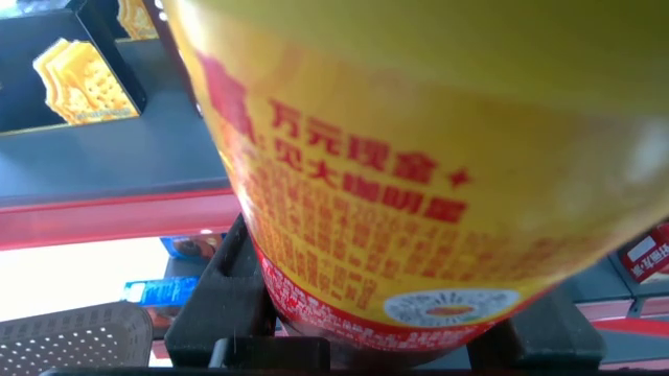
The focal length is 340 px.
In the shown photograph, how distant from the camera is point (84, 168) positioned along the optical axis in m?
0.307

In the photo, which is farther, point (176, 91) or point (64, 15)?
point (176, 91)

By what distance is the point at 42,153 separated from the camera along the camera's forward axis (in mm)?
321

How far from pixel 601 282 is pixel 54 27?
0.864 metres

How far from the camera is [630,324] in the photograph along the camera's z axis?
0.652m

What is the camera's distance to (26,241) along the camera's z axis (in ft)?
0.976

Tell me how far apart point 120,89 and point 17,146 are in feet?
0.391

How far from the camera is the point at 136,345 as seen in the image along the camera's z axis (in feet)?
0.880

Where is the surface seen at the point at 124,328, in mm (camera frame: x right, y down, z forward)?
(-167, 106, 274)

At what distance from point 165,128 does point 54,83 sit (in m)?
0.097

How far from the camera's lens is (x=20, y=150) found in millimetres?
324

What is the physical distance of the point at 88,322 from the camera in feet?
0.895

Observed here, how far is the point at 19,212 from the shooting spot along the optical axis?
285 millimetres

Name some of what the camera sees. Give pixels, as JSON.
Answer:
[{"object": "grey mesh cart basket", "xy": [73, 337]}]

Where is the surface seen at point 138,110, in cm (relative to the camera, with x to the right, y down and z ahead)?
(-19.3, -8.4, 33.8)

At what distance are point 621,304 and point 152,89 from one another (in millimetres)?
817
